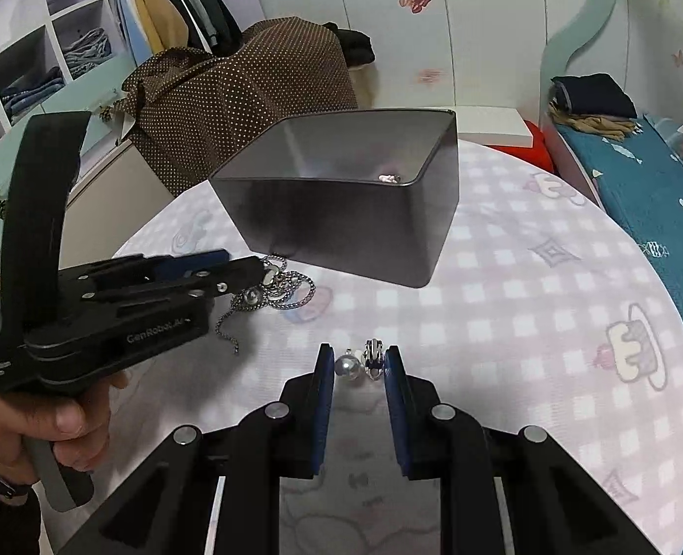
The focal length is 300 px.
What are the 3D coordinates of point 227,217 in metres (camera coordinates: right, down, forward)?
(-0.110, -0.057, 0.275)

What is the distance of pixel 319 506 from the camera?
0.342 feet

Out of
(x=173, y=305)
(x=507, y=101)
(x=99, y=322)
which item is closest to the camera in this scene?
(x=99, y=322)

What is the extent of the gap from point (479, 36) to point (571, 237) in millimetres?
1162

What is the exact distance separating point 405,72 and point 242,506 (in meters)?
1.350

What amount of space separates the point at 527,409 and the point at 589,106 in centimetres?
110.5

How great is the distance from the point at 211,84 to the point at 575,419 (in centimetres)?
75.5

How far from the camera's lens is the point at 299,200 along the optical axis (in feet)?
0.509

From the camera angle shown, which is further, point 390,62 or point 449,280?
point 390,62

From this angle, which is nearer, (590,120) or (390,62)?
(590,120)

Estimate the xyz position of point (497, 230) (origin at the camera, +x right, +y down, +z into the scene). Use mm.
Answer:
(101, -31, 177)

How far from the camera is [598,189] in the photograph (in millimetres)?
557

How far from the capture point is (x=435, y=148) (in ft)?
0.435

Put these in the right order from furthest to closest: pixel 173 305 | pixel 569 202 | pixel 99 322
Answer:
pixel 569 202 > pixel 173 305 > pixel 99 322

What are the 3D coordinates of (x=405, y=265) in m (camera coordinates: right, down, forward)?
(0.033, -0.006, 0.156)

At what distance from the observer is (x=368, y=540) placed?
0.089 meters

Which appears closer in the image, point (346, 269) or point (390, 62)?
point (346, 269)

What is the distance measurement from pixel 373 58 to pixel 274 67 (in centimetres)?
57.9

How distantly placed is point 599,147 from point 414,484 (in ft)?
3.481

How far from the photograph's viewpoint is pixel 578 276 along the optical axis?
0.138m

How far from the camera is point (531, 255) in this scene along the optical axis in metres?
0.158

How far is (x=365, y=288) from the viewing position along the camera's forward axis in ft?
0.579

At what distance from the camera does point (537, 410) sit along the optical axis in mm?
104
